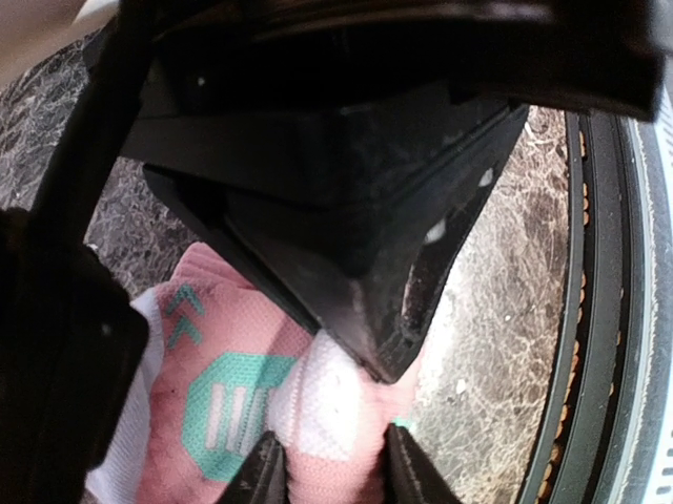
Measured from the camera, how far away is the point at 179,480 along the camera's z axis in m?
0.092

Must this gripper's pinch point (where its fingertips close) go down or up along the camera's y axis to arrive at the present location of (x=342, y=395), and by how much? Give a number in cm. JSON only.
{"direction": "up", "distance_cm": 1.9}

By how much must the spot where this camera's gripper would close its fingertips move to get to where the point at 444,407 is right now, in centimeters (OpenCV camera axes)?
(4.1, 0.5, 3.0)

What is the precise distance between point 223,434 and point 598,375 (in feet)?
0.519

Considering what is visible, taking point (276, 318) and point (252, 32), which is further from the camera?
point (276, 318)

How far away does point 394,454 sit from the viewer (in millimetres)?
72

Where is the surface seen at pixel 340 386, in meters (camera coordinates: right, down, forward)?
(0.003, 0.031, 0.080)

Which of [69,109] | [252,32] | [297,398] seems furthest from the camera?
[69,109]

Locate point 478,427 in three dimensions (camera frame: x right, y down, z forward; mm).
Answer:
(58, 67, 119)

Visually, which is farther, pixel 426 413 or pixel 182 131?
pixel 426 413

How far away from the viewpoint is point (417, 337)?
0.091 meters

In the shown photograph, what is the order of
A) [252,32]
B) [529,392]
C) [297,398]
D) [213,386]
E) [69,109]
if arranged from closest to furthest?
[252,32]
[297,398]
[213,386]
[529,392]
[69,109]

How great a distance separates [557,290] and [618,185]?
0.287 feet

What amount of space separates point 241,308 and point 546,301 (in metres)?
0.123

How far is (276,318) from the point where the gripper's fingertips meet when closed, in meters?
0.042

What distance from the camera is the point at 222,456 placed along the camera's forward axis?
9.8 centimetres

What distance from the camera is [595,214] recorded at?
15.0 cm

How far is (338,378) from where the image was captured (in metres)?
0.080

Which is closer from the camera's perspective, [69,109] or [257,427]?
[257,427]

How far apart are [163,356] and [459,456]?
110mm

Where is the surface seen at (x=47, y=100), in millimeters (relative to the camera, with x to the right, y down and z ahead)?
(-160, -88, 150)

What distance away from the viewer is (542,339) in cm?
13.0

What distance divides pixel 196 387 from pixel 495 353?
110mm

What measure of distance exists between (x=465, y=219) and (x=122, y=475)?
0.121m

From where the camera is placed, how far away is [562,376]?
0.414ft

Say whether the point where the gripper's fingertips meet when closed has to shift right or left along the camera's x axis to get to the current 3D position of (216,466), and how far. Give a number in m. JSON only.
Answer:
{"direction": "left", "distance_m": 0.037}

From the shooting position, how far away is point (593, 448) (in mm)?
116
